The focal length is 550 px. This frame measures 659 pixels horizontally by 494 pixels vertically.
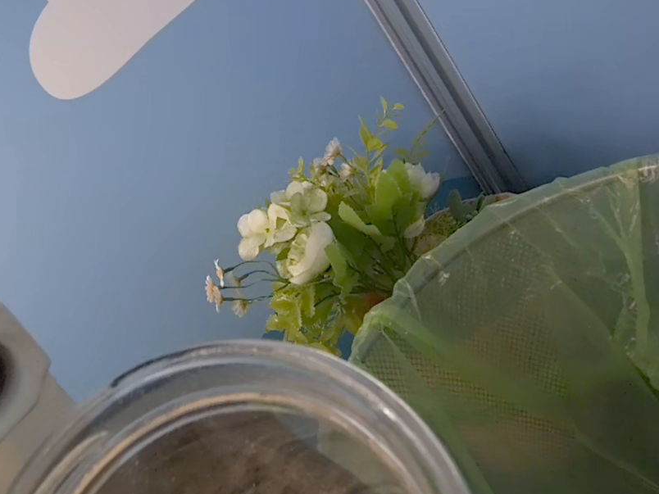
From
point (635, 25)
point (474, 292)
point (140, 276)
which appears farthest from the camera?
point (140, 276)

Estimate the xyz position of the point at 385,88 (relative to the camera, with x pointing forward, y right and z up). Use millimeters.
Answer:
(670, 57, 171)

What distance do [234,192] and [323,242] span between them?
0.613 ft

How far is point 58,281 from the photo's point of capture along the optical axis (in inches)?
21.70

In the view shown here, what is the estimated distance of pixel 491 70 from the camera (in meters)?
0.633

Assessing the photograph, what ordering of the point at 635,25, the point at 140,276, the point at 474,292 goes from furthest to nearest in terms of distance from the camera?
1. the point at 140,276
2. the point at 635,25
3. the point at 474,292

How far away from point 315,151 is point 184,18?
197 mm

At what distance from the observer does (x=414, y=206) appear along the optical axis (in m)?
0.486

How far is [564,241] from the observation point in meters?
0.357

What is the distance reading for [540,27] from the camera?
1.786 ft

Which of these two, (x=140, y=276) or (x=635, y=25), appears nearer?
(x=635, y=25)

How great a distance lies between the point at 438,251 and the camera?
37.0cm

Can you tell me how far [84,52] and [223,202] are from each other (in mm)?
204

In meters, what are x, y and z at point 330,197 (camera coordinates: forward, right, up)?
(0.489, -0.004, 0.040)

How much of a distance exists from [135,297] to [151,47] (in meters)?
0.250

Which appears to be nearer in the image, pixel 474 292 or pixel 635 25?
pixel 474 292

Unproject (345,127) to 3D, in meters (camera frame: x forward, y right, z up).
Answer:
(0.658, 0.012, 0.128)

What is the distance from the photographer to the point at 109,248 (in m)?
0.568

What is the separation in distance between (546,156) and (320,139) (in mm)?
246

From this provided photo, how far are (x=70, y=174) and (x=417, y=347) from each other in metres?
0.390

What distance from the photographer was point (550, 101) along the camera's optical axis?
1.976ft

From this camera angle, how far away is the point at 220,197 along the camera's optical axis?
61.0cm
